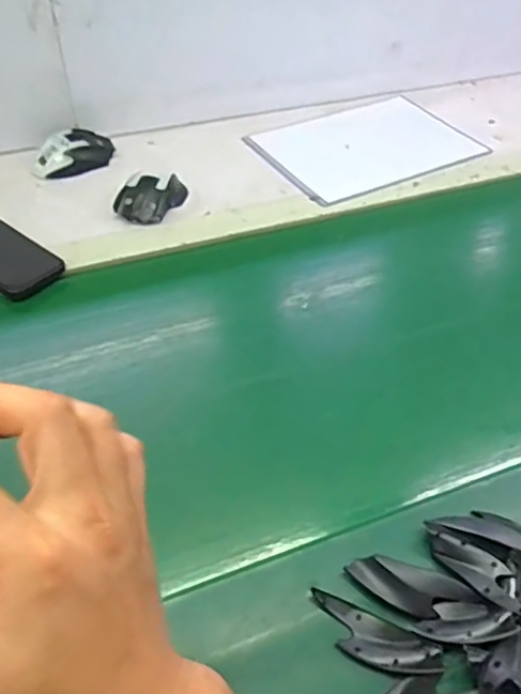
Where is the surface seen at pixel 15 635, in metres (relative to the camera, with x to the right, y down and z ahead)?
(-0.081, 0.096, 0.202)

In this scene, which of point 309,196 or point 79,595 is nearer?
point 79,595

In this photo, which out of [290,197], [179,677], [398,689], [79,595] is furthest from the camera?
[290,197]

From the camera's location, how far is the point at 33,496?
22.6 centimetres

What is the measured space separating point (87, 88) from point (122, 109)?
5.6 cm

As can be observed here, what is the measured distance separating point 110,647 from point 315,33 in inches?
34.55

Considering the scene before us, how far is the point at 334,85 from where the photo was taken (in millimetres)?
956

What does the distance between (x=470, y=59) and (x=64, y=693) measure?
1.099 metres

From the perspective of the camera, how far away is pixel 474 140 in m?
0.905

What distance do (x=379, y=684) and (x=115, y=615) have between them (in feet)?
0.909

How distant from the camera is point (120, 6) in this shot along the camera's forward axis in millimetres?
767

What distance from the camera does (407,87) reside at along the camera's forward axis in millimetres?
1008

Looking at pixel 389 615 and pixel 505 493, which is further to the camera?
pixel 505 493

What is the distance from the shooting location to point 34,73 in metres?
1.208

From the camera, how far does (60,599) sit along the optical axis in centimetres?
20.7

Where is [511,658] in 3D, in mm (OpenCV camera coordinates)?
(179, 221, 425)

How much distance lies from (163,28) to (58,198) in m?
0.263

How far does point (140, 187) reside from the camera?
760 millimetres

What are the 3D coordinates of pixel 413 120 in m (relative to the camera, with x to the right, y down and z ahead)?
(0.232, -0.343, 0.930)

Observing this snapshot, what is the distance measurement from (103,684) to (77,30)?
0.774 meters

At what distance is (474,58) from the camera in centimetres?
103.2

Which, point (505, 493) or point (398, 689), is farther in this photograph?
point (505, 493)

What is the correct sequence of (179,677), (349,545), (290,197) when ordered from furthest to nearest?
(290,197)
(349,545)
(179,677)
